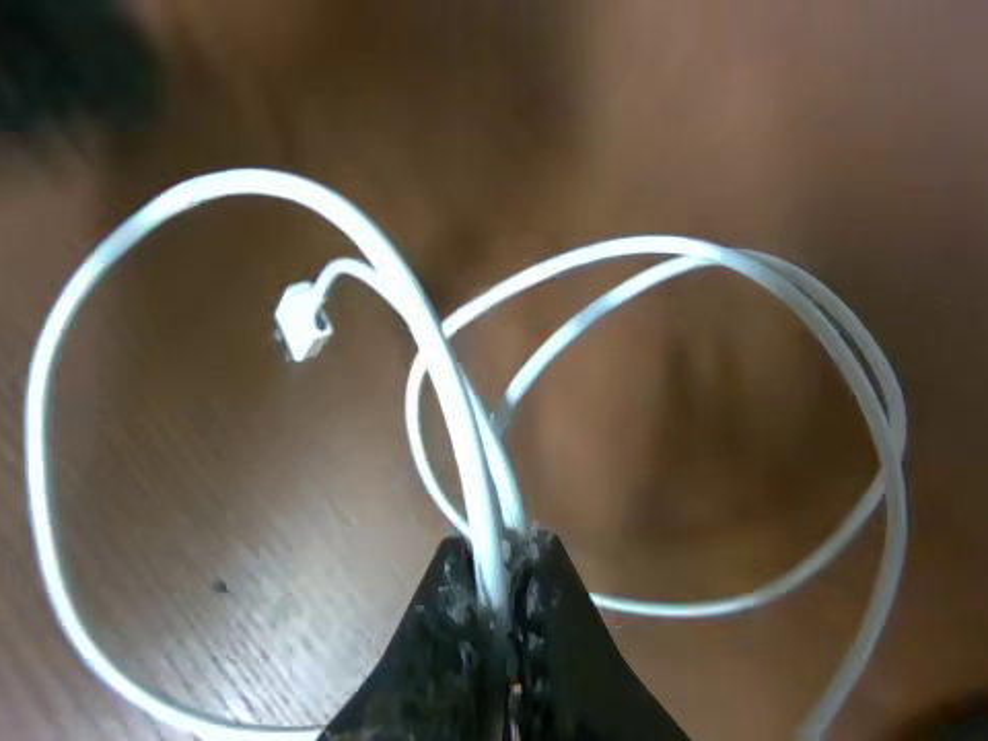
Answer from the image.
Check whether the plug located at (305, 330) measures more than 42 mm from side to side. True or false?
Answer:
false
